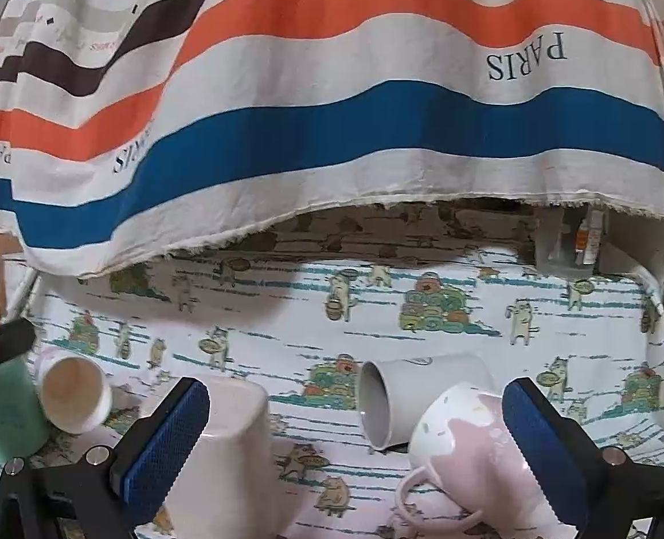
i need the depth for the spot at pixel (227, 363)
=> ~39.8cm.
i need the depth for the white-grey cup near (415, 398)
=> ~26.2cm.
i need the depth for the spot at pixel (85, 345)
=> ~43.3cm.
i need the depth for the spot at pixel (630, 449)
=> ~23.1cm.
i need the depth for the pink-white mug near (478, 456)
=> ~17.7cm.
i need the depth for the upside-down white cup near (229, 470)
=> ~14.7cm.
Is the spot at pixel (387, 536) nearer the camera than the spot at pixel (219, 21) is?
=> Yes.
